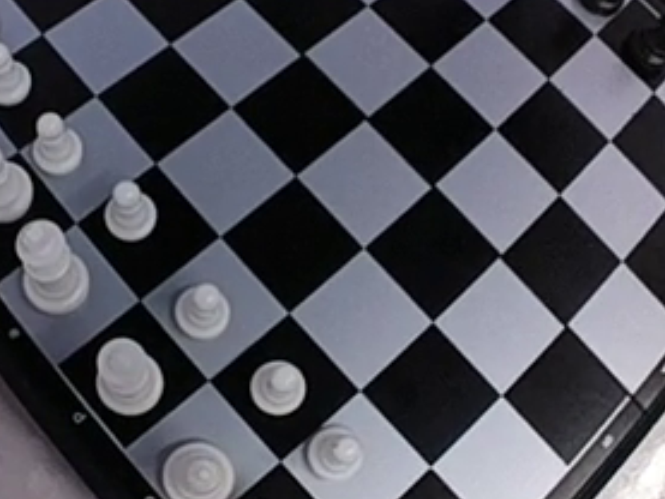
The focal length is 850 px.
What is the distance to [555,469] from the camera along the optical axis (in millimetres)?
254

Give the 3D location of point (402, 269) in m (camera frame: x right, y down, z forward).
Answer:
(0.022, 0.006, 0.265)

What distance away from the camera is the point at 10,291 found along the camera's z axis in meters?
0.242

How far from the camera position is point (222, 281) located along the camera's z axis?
0.254 meters

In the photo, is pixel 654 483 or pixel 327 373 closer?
pixel 327 373

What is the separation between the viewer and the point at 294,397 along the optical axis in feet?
0.795

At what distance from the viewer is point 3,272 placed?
243mm

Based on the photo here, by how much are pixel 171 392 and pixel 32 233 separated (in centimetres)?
6.5

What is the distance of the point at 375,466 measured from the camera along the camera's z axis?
24.5cm

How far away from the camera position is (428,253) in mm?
268

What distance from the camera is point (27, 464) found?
0.795ft

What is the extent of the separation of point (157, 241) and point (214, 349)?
0.038m

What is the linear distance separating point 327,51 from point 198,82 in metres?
0.046

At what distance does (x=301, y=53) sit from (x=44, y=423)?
14.7cm

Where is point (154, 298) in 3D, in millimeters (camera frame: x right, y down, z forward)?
(-53, 15, 250)

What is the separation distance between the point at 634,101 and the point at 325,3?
0.396 ft

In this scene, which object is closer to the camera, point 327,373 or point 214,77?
point 327,373

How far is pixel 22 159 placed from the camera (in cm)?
25.5

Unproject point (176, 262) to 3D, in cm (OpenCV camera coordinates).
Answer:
(-4.7, 0.4, 25.4)

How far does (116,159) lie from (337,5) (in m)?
0.096
